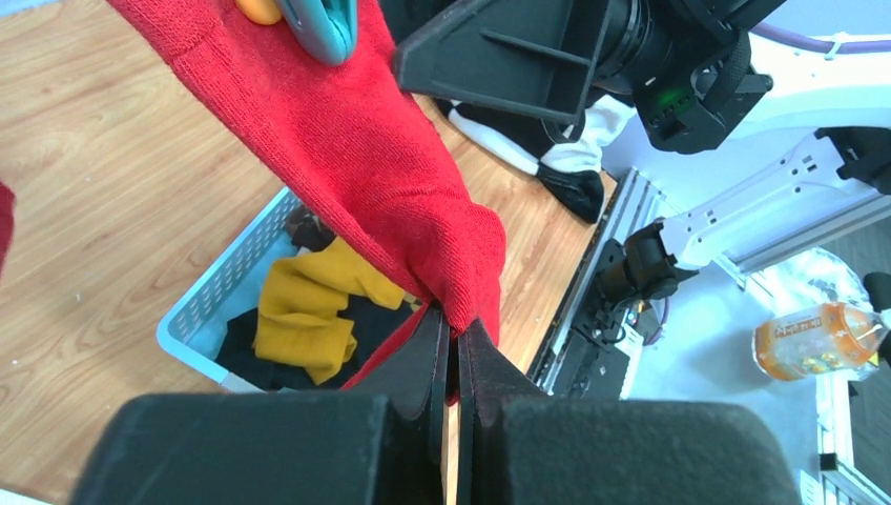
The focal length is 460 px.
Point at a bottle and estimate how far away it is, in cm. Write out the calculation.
Location: (824, 339)
Edge pixels: (817, 306), (829, 371)
Apparent size = sqrt((829 - 817)^2 + (371 - 306)^2) = 66 px
Physical size: about 10.2 cm
Distance = focal length * physical size / apparent size = 460 * 10.2 / 66 = 71.1 cm
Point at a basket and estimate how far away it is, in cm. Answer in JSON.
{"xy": [221, 297], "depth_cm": 43.4}
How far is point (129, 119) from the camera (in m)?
0.490
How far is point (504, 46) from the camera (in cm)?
16.5
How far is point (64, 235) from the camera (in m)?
0.416
